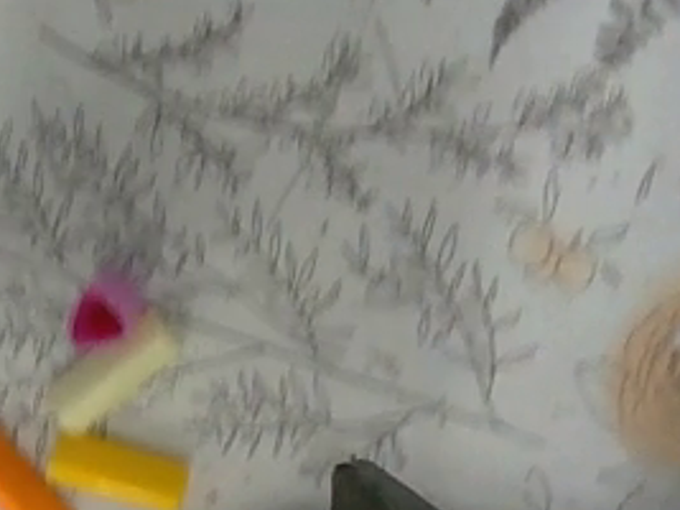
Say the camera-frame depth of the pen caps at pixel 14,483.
approx. 23.3 centimeters
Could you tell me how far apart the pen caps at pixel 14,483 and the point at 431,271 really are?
approx. 10.2 centimeters
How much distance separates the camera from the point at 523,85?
approx. 23.9 centimeters
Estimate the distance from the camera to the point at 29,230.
approx. 23.4 centimeters
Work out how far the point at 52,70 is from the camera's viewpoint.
approx. 23.1 centimeters
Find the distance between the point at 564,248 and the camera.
approx. 24.4 centimeters
